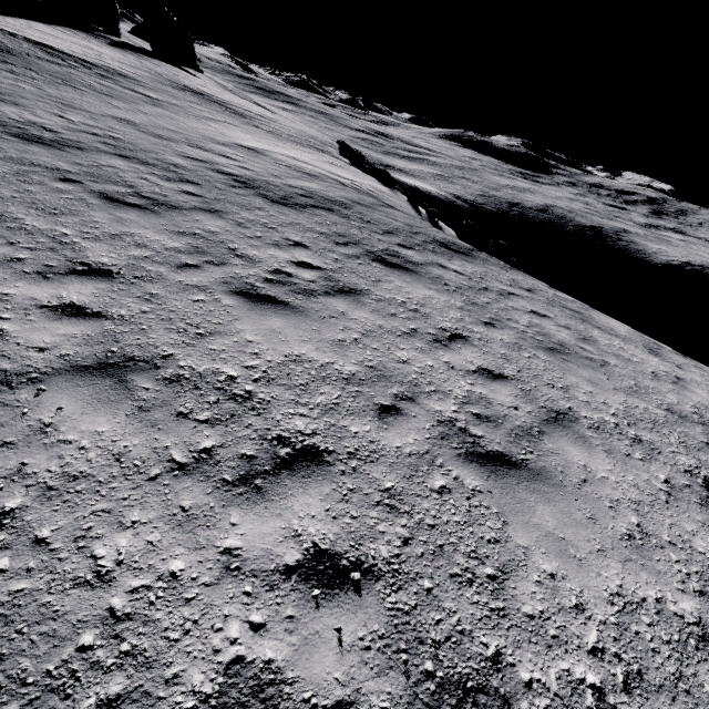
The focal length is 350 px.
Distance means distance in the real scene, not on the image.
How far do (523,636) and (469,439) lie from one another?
1988mm

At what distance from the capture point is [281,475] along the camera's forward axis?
3.24 meters

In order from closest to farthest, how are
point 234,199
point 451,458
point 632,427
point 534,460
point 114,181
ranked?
point 451,458 → point 534,460 → point 632,427 → point 114,181 → point 234,199

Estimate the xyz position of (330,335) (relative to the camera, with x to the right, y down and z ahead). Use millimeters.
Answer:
(-362, -294, 5383)

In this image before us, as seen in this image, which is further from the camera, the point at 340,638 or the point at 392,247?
the point at 392,247

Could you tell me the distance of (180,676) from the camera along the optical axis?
203 centimetres

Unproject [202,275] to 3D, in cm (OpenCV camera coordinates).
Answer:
(-248, -129, 576)

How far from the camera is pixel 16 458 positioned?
2729mm

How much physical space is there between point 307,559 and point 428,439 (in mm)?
1971

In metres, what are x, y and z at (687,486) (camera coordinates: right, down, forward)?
(4.52, 1.80, 4.81)

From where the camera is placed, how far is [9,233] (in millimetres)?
5188

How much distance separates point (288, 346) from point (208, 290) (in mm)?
1691

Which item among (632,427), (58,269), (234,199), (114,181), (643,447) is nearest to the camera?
(58,269)

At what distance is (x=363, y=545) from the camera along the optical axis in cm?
293

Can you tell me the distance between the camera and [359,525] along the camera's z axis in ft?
10.0

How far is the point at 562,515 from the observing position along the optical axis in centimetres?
378

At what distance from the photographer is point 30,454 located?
2777 mm

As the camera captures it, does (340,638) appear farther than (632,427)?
No

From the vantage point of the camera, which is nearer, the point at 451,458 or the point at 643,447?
the point at 451,458

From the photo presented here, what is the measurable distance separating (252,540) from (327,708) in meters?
1.11

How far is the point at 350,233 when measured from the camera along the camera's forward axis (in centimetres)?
995

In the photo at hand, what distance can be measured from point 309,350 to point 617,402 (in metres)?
5.48

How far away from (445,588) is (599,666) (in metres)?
1.24
